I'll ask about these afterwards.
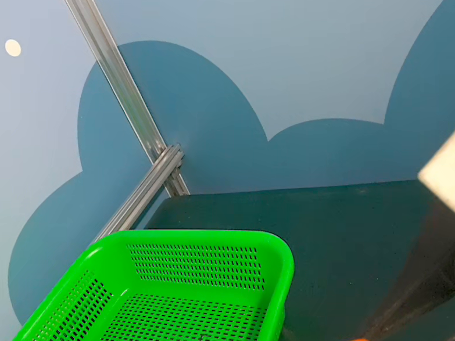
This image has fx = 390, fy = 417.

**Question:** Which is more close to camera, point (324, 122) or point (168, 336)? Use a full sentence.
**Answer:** Comparing how far point (324, 122) and point (168, 336) are from the camera, the nearer is point (168, 336).

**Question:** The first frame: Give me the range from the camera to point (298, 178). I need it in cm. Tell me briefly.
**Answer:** The camera depth at point (298, 178) is 78.6 centimetres.

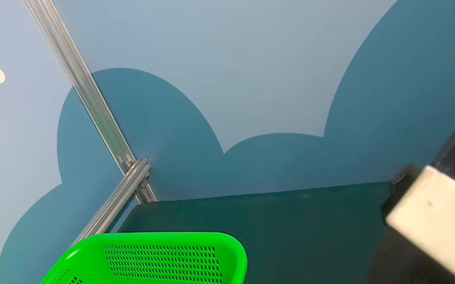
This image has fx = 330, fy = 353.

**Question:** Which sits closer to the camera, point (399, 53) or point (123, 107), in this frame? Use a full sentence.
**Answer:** Measured from the camera, the closer of point (399, 53) and point (123, 107) is point (399, 53).

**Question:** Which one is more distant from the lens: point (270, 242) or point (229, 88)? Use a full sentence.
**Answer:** Of point (270, 242) and point (229, 88), the more distant from the viewpoint is point (229, 88).

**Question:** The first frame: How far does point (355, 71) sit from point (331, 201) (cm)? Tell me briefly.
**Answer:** The distance of point (331, 201) from point (355, 71) is about 20.1 centimetres.

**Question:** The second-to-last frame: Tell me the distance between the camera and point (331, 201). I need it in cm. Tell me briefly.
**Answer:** The distance between the lens and point (331, 201) is 65.9 centimetres.

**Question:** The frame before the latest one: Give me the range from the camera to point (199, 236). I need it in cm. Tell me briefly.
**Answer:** The camera depth at point (199, 236) is 56.2 centimetres.

